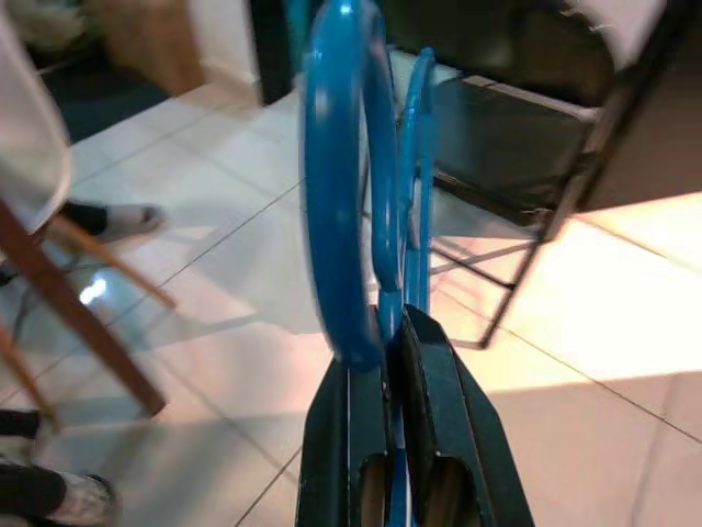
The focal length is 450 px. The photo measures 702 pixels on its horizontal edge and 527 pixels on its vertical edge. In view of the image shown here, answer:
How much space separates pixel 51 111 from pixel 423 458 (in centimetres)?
86.8

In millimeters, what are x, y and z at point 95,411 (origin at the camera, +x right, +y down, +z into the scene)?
(-521, 313, 905)

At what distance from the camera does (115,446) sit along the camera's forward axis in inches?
33.82

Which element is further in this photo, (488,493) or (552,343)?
(552,343)

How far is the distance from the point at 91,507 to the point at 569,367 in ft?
3.115

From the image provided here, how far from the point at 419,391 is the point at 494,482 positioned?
1.7cm

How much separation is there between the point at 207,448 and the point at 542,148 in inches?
33.70

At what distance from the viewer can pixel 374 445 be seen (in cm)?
6.6

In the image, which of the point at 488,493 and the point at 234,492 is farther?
the point at 234,492

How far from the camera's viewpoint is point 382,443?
0.066 meters

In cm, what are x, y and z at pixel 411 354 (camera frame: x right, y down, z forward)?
(1.1, 1.7, 8.1)

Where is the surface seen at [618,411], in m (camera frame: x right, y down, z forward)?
(0.520, 0.298, 0.860)

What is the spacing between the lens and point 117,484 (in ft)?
2.679

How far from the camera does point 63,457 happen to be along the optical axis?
84.9cm

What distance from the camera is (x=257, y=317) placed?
105.5cm

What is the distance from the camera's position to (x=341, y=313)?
62 mm

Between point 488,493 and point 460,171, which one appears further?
point 460,171

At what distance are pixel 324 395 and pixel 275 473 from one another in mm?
836

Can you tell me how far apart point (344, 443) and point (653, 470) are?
97.3 centimetres

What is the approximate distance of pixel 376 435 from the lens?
0.067 metres

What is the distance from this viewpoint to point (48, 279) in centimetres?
60.7
